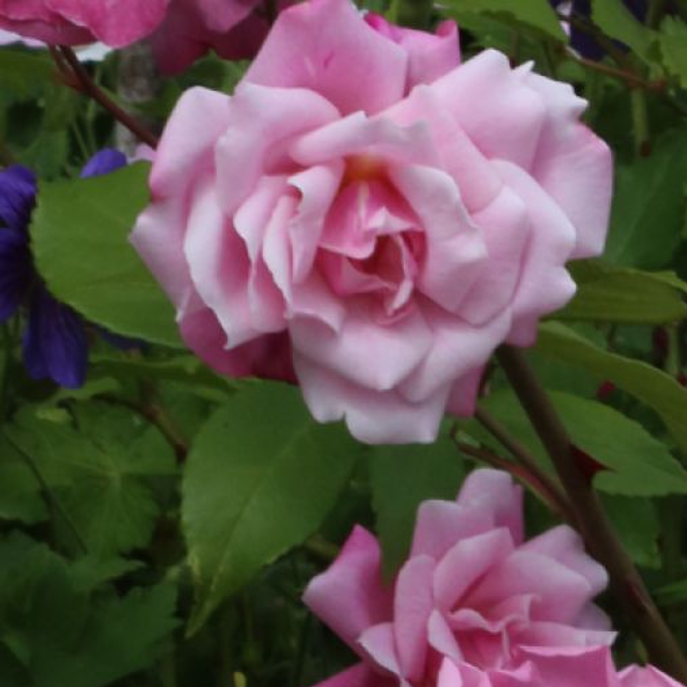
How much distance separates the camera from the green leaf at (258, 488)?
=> Depth: 20.5 in.
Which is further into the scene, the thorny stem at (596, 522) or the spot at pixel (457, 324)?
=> The thorny stem at (596, 522) is farther.
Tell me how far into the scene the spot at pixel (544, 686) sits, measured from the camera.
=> Roughly 17.1 in.
